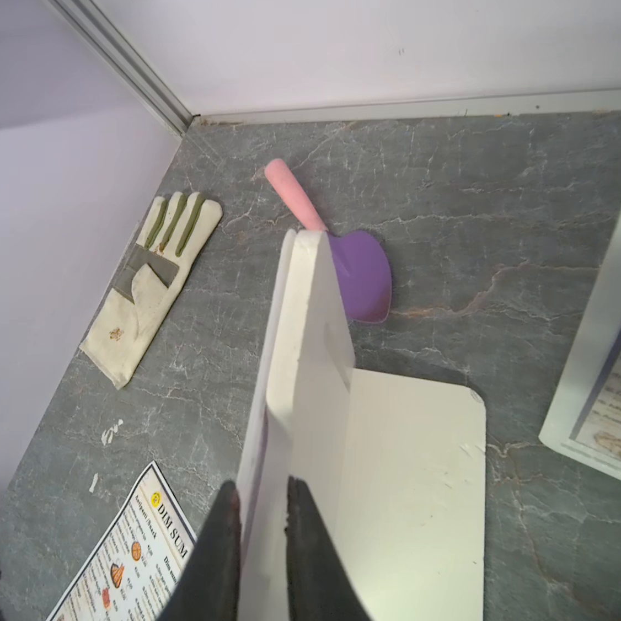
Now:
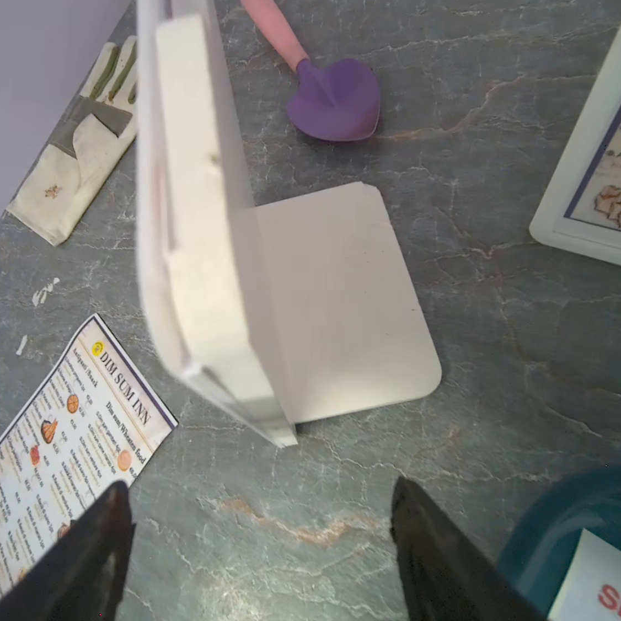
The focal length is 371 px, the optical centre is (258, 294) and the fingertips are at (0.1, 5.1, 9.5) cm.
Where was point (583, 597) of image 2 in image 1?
out of view
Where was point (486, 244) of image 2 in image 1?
[500, 441]
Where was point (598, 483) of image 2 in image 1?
out of view
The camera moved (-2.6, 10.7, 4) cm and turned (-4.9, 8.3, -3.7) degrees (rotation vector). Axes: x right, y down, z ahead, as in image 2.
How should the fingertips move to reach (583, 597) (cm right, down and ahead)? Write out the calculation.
Same point in image 1: out of view, so can't triangulate
Depth ≈ 16.6 cm
Right of the camera ≈ 14.5 cm
Down from the camera ≈ 12.7 cm
Offset = (right, down, depth) − fingertips = (14.5, 12.7, 16.6) − (0.1, 5.1, 9.5) = (14.4, 7.6, 7.1) cm
Would closing now pinch that exact spot? no
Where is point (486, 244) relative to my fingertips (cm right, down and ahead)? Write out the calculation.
Same point in image 1: (500, 441)
Lens distortion: small, but non-square pixels can throw off triangulation
Depth ≈ 23.3 cm
Right of the camera ≈ 14.3 cm
Down from the camera ≈ -2.9 cm
Offset = (right, down, depth) − fingertips = (14.3, -2.9, 23.3) − (0.1, 5.1, 9.5) = (14.2, -8.0, 13.8) cm
Would closing now pinch that exact spot? no
